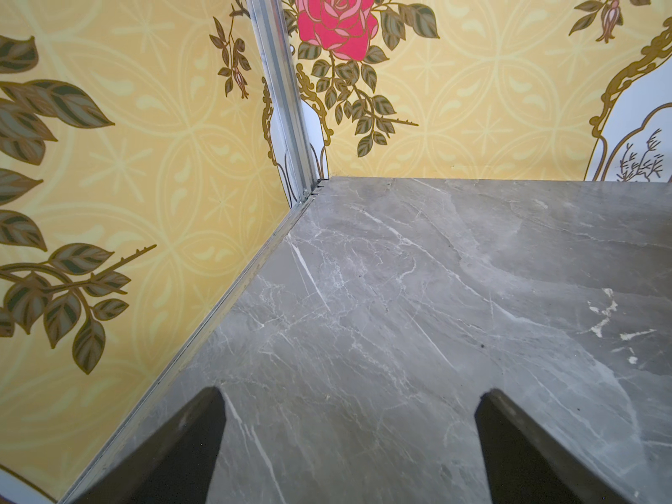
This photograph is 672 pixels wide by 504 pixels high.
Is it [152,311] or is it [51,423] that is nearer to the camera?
[51,423]

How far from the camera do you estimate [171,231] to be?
33.5 cm

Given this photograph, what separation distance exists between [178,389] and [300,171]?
1.194 ft

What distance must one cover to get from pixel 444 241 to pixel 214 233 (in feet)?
1.00

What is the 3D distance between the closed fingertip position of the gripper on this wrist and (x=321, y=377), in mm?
160

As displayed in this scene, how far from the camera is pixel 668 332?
0.724ft

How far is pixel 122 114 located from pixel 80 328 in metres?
0.19

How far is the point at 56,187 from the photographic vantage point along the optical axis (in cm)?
24.2

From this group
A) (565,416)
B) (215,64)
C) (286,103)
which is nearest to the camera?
(565,416)

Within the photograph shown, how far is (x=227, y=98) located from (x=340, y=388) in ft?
1.23

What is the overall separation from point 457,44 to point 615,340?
0.37 metres

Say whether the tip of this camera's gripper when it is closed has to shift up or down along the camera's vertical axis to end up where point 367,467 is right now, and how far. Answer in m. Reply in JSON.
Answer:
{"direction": "down", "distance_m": 0.088}

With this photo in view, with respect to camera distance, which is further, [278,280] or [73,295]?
[278,280]

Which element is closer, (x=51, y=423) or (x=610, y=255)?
(x=51, y=423)

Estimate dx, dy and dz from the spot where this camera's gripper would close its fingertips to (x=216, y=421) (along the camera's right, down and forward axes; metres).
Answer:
(-0.042, 0.004, -0.001)

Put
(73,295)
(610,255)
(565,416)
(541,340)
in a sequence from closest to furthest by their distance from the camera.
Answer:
(565,416) < (541,340) < (73,295) < (610,255)

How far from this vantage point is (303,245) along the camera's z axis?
15.63 inches

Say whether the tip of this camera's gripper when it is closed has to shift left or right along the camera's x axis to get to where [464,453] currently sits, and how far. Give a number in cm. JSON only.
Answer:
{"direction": "right", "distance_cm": 8.2}

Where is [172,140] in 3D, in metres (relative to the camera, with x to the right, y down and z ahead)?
(-0.189, -0.121, 0.329)

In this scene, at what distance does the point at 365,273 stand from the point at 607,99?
0.39m

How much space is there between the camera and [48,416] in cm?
24.9

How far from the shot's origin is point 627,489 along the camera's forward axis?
160 millimetres

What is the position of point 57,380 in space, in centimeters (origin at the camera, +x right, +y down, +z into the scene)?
(-23.9, 10.3, 25.2)

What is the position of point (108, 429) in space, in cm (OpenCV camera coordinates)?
(-21.7, 15.9, 28.1)

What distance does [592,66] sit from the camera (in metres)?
0.34

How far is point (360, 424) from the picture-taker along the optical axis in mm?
212

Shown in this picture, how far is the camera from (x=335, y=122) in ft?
1.63
